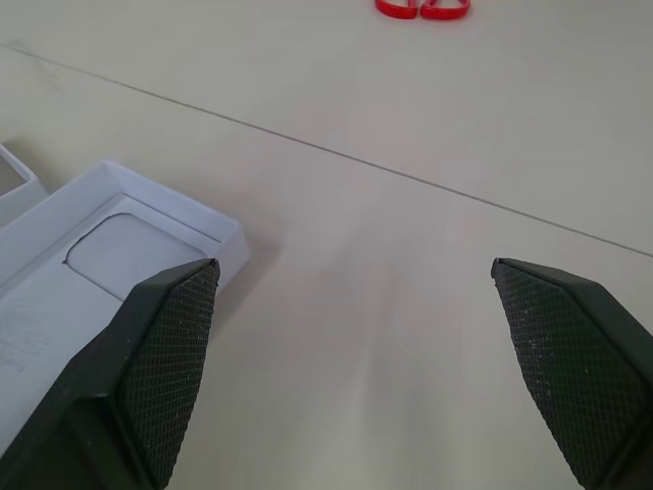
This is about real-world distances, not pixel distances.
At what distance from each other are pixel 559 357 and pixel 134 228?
0.732ft

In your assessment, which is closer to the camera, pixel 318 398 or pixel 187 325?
pixel 187 325

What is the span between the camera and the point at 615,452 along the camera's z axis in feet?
0.200

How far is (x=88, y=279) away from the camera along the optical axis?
0.700 ft

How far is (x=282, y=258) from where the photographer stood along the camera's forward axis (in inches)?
8.37

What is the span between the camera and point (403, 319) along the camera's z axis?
0.607ft

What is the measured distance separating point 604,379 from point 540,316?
0.063ft

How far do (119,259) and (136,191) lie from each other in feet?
0.135

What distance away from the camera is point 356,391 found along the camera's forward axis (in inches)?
6.56

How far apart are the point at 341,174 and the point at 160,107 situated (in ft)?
0.526

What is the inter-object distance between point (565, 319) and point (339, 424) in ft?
0.362

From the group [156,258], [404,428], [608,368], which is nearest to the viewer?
[608,368]

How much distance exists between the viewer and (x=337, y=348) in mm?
179

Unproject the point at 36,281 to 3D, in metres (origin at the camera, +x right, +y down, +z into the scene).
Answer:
(-0.154, 0.020, 0.214)

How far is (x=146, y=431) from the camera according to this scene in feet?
0.201

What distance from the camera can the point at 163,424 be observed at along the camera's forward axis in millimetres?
67

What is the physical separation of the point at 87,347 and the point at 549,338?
0.082 metres

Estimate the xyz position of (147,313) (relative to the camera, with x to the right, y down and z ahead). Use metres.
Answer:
(-0.029, 0.012, 0.066)

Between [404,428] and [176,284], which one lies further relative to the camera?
[404,428]

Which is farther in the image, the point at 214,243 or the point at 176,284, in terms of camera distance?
the point at 214,243

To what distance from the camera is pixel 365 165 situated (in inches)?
10.11

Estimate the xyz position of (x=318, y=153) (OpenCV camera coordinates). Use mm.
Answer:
(-2, -60, 266)

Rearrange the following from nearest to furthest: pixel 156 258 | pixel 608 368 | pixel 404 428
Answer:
pixel 608 368 → pixel 404 428 → pixel 156 258
